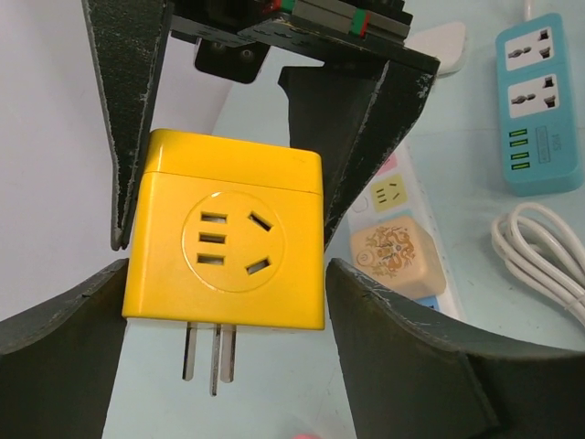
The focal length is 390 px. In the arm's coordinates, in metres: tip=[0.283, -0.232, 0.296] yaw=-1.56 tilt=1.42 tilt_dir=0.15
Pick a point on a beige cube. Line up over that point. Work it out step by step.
Beige cube: pixel (395, 253)
Going straight down, the gripper lands at: (467, 356)
Error right in the picture ≈ -0.008 m
Error up in the picture ≈ 0.070 m
Picture right, in the arm's axes = (cos(yaw), sin(yaw)) = (cos(-1.56), sin(-1.56)) = (0.011, -1.000)
Picture up, in the arm's axes = (-sin(yaw), cos(yaw)) = (1.000, 0.011)
Move = error right × picture right + error up × picture up = -0.008 × (0.011, -1.000) + 0.070 × (1.000, 0.011) = (0.070, 0.009) m
New position = tip + move = (0.283, -0.232) + (0.070, 0.009) = (0.353, -0.223) m
Distance to move = √(0.070² + 0.009²) = 0.071 m
Lined up before the move (within 0.02 m)? 0.071 ≥ 0.02, so no
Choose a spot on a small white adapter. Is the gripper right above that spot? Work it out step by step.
Small white adapter: pixel (441, 41)
Going straight down, the gripper lands at: (467, 356)
Error right in the picture ≈ 0.065 m (as if seen from straight overhead; perspective puts the point's pixel left of the landing spot)
Error up in the picture ≈ 0.323 m
Picture right, in the arm's axes = (cos(yaw), sin(yaw)) = (cos(-1.56), sin(-1.56)) = (0.011, -1.000)
Picture up, in the arm's axes = (-sin(yaw), cos(yaw)) = (1.000, 0.011)
Move = error right × picture right + error up × picture up = 0.065 × (0.011, -1.000) + 0.323 × (1.000, 0.011) = (0.324, -0.061) m
New position = tip + move = (0.283, -0.232) + (0.324, -0.061) = (0.607, -0.293) m
Distance to move = √(0.324² + (-0.061)²) = 0.330 m
Lined up (within 0.02 m)? 0.330 ≥ 0.02, so no
